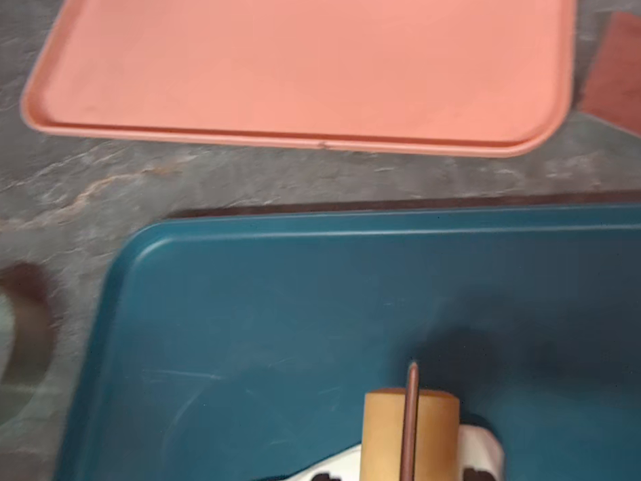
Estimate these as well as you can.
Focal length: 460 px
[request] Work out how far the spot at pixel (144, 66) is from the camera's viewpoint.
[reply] 36.1 cm.
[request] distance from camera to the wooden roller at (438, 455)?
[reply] 15.1 cm.
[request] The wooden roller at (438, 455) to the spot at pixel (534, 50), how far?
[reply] 21.7 cm.
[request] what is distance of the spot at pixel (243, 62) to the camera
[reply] 32.8 cm.
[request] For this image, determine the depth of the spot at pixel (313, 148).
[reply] 28.1 cm.
